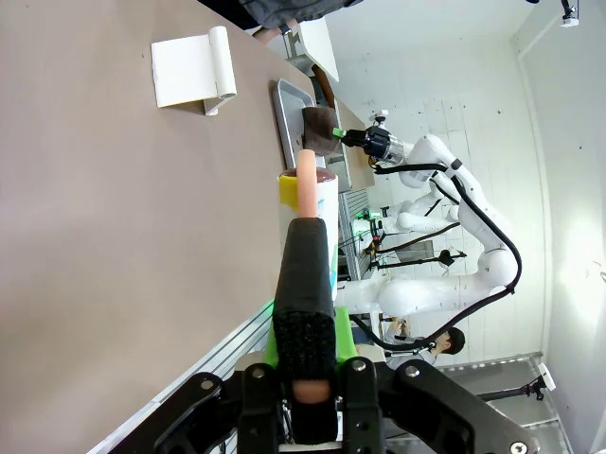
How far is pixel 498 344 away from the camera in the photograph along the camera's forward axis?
12.416ft

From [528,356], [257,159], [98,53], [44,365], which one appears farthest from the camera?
[528,356]

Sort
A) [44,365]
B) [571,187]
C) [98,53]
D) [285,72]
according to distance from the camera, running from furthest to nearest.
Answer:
1. [571,187]
2. [285,72]
3. [98,53]
4. [44,365]

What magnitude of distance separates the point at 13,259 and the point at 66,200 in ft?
0.275

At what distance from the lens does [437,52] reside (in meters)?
3.388

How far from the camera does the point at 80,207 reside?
29.2 centimetres

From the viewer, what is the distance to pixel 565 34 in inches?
72.99

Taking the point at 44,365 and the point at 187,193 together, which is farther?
the point at 187,193

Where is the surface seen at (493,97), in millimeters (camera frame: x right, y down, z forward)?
(2088, -1666, 3256)

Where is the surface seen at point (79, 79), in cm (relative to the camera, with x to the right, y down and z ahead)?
(-25.2, -18.0, 28.3)

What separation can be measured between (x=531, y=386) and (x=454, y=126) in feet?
11.918

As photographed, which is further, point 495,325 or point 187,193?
point 495,325

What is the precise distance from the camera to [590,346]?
2.262 meters

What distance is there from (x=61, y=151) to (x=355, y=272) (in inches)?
85.07

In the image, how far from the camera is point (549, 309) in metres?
3.280

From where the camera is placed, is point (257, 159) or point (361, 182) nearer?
point (257, 159)

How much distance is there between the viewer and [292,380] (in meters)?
0.106

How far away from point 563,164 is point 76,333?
361.1cm

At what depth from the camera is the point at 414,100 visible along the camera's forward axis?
3.690m

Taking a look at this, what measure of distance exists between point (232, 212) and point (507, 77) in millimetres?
3931

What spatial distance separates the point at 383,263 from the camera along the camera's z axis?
2.942m

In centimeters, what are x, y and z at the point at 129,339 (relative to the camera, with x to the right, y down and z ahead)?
(-20.1, 10.5, 33.5)

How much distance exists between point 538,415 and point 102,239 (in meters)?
4.095
